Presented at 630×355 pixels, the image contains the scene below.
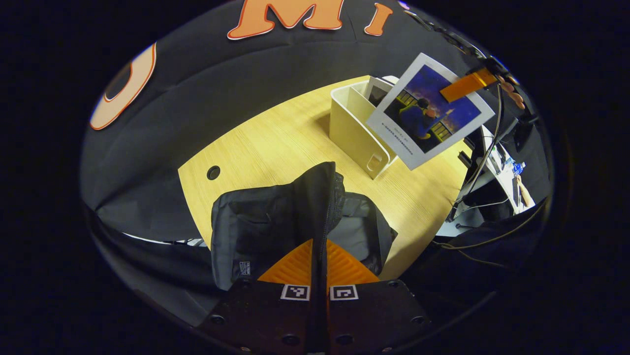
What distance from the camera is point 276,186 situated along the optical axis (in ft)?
1.311

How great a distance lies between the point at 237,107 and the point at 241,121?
3.35 inches

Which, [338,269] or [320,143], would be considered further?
[320,143]

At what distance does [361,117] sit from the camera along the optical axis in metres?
0.421

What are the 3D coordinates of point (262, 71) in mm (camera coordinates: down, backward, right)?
(-388, -355, -162)

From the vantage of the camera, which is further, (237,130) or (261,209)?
(237,130)

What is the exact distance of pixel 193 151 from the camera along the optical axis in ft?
1.532

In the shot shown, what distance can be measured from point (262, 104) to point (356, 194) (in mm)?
496

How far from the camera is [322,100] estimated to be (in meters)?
0.591

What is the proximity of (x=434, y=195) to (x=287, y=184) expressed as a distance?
496 mm

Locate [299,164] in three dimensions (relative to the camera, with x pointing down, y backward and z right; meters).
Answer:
(-0.056, -0.473, -0.043)

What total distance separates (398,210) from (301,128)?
44.4 centimetres

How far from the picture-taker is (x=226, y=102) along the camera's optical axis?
0.391 meters

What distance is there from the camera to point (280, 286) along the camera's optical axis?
0.065 m

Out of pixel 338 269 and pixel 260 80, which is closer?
pixel 338 269

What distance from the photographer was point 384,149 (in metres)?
0.334

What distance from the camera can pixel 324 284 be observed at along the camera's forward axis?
74 millimetres

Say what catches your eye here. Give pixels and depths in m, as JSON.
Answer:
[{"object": "wooden table", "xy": [275, 143], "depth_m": 0.506}, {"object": "white bookshelf", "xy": [352, 130], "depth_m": 0.385}]
